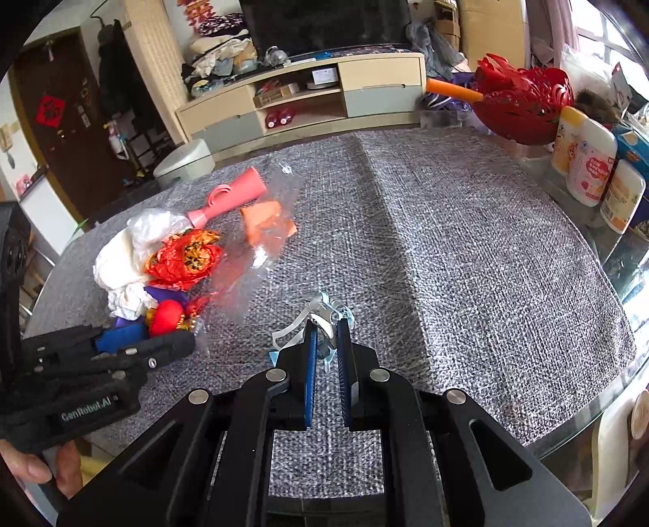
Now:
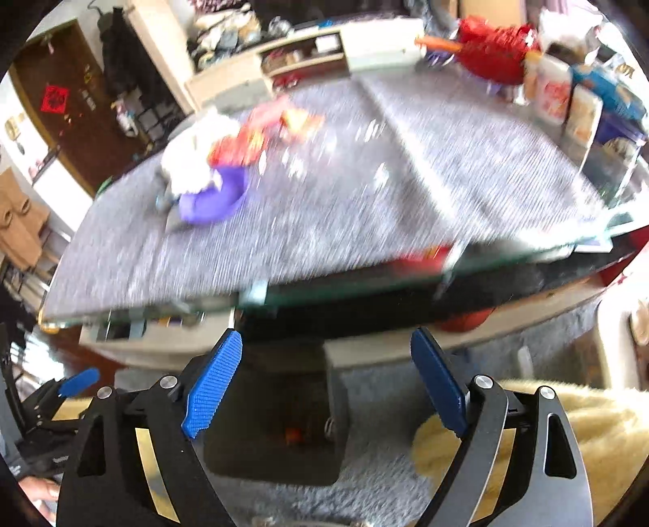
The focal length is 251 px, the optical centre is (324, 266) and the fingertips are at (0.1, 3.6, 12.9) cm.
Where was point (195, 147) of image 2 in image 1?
[130, 251]
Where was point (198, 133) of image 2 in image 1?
[135, 232]
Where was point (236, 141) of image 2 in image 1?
[176, 250]
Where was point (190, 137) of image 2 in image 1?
[125, 238]
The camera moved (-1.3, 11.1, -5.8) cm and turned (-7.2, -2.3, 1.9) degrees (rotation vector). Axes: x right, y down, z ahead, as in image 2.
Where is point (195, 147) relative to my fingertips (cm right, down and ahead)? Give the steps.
Same point in image 1: (130, 251)
Lens distortion: too large to triangulate
Depth by eye ≈ 23.7 cm
Right of the camera ≈ -14.8 cm
Down from the camera ≈ -13.7 cm
Offset = (right, down, depth) - fingertips = (-14.8, -13.7, 23.7) - (0.1, 3.6, 12.9) = (-14.9, -17.3, 10.8) cm
Would closing now pinch that exact spot? no
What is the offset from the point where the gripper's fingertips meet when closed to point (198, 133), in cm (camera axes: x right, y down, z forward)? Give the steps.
Same point in image 1: (135, 232)
Lens distortion: too large to triangulate
Depth by eye ≈ 23.1 cm
Right of the camera ≈ -14.5 cm
Down from the camera ≈ -15.3 cm
Offset = (right, down, depth) - fingertips = (-14.5, -15.3, 23.1) - (0.1, 3.6, 12.9) = (-14.6, -18.9, 10.2) cm
Would closing now pinch that exact spot? no
